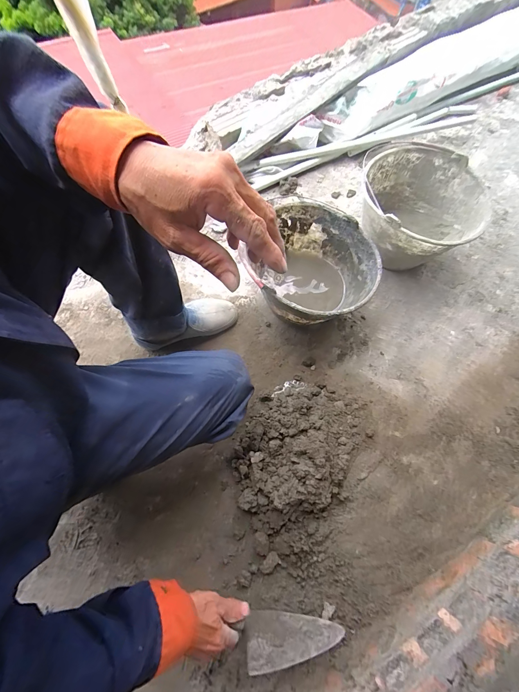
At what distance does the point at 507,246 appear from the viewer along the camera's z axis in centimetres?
75.5

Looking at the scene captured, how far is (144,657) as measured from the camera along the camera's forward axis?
335 millimetres

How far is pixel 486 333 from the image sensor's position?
689mm

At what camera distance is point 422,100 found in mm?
852

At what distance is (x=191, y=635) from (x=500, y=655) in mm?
386

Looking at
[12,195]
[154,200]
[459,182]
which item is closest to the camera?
[154,200]

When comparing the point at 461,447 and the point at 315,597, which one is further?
the point at 461,447

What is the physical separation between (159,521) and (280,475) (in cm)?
26.6

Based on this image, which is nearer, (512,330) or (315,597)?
(315,597)

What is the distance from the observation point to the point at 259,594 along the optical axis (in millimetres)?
545

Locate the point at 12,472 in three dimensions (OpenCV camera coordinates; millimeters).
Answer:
(-165, 85, 192)

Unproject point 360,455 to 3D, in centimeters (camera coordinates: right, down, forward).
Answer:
(21.5, 23.4, 61.5)

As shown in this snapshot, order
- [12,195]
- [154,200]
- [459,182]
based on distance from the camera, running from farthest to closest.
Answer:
[459,182], [12,195], [154,200]

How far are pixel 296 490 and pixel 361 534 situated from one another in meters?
0.173

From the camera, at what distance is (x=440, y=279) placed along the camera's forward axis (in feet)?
2.410

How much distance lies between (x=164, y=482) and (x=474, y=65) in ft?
4.657

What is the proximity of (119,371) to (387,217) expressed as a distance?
575 mm

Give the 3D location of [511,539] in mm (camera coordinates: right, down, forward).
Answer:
(426, 327, 488)

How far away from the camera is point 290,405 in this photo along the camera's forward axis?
24.82 inches

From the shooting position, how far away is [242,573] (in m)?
0.551

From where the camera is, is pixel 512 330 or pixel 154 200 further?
pixel 512 330

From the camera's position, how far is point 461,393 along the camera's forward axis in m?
0.647

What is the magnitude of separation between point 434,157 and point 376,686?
37.97 inches
